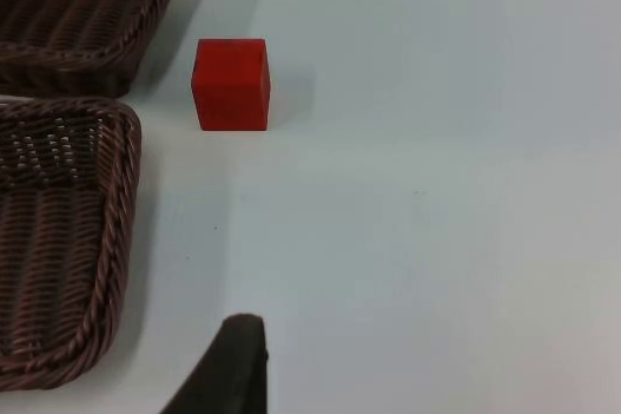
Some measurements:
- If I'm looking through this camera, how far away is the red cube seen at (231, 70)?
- About 50.2 cm
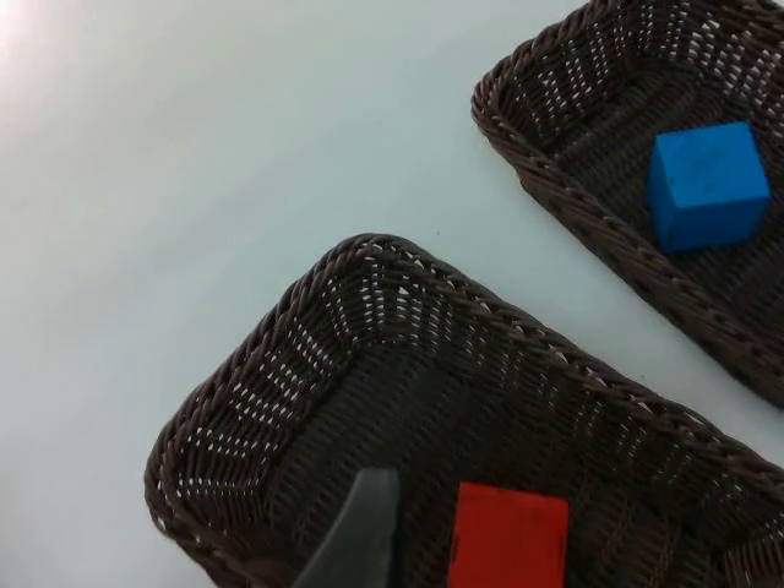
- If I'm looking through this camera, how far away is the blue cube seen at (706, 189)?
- About 40.1 cm
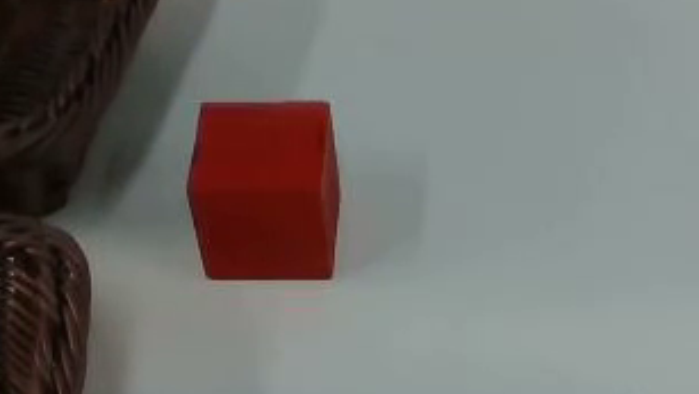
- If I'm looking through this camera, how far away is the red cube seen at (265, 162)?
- About 50.2 cm
